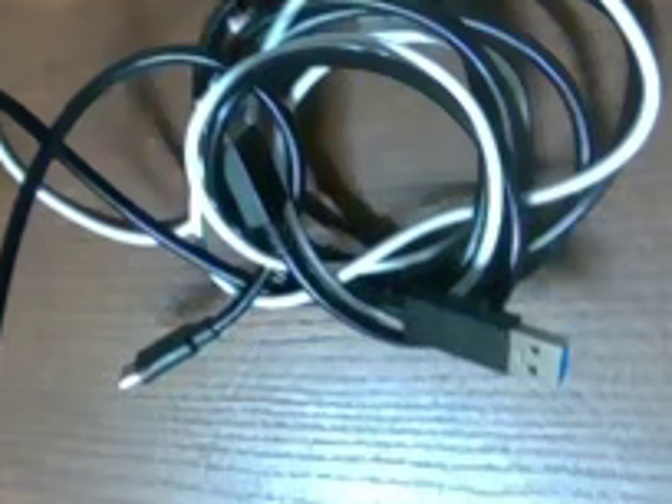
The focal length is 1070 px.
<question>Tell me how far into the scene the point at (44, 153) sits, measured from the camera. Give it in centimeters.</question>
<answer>31.0 cm</answer>
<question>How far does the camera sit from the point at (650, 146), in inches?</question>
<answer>10.8 in</answer>
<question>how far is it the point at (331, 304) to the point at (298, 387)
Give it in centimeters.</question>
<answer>4.2 cm</answer>
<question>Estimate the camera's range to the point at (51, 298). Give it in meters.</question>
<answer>0.318 m</answer>
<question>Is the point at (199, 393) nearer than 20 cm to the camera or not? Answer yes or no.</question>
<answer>no</answer>
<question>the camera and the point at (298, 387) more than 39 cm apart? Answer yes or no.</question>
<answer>no</answer>
